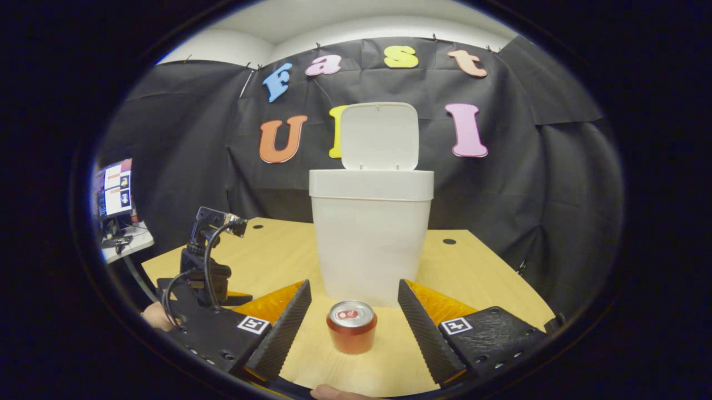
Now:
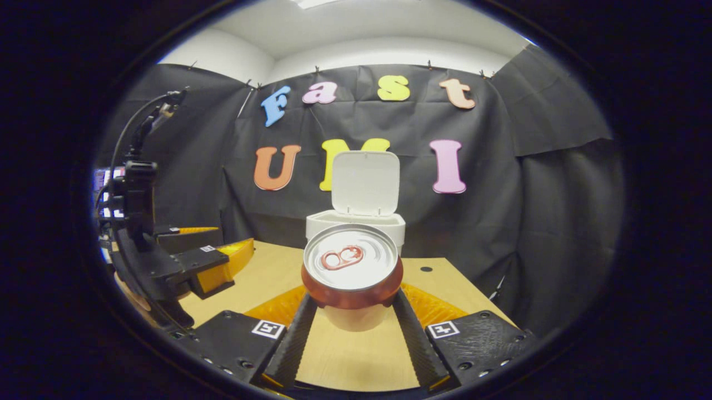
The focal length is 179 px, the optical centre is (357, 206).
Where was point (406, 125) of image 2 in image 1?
[418, 90]
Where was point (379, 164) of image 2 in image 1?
[394, 116]
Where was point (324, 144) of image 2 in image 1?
[331, 111]
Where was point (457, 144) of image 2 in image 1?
[474, 108]
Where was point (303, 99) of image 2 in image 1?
[307, 72]
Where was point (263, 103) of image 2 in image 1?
[265, 81]
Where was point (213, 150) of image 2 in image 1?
[216, 130]
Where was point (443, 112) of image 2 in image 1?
[455, 79]
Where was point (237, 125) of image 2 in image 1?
[240, 105]
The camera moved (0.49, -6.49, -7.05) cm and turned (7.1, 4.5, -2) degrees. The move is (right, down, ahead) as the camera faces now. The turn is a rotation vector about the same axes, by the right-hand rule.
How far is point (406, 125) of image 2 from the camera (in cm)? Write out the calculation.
In image 1: (418, 90)
Lens distortion: too large to triangulate
Depth by eye ≈ 81.3 cm
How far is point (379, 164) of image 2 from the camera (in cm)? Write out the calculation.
In image 1: (394, 116)
Lens distortion: too large to triangulate
Depth by eye ≈ 47.6 cm
